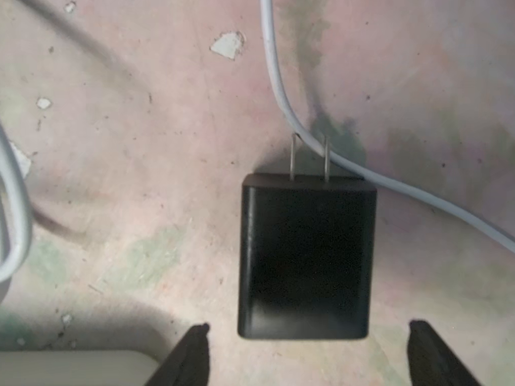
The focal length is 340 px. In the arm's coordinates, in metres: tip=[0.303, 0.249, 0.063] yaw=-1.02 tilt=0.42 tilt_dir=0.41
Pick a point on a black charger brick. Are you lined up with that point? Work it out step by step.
Black charger brick: pixel (308, 219)
Spot straight below the gripper: (298, 296)
Error right in the image ≈ 0.004 m
Error up in the image ≈ 0.025 m
Image right, in the arm's axes = (cos(yaw), sin(yaw)) = (cos(-1.02), sin(-1.02)) = (0.523, -0.852)
Image up, in the arm's axes = (-sin(yaw), cos(yaw)) = (0.852, 0.523)
Move = error right × image right + error up × image up = 0.004 × (0.523, -0.852) + 0.025 × (0.852, 0.523) = (0.023, 0.010) m
Target = tip + move = (0.303, 0.249) + (0.023, 0.010) = (0.326, 0.259) m
Length of the move = √(0.023² + 0.010²) = 0.025 m
Lined up (within 0.02 m)? 0.025 ≥ 0.02, so no
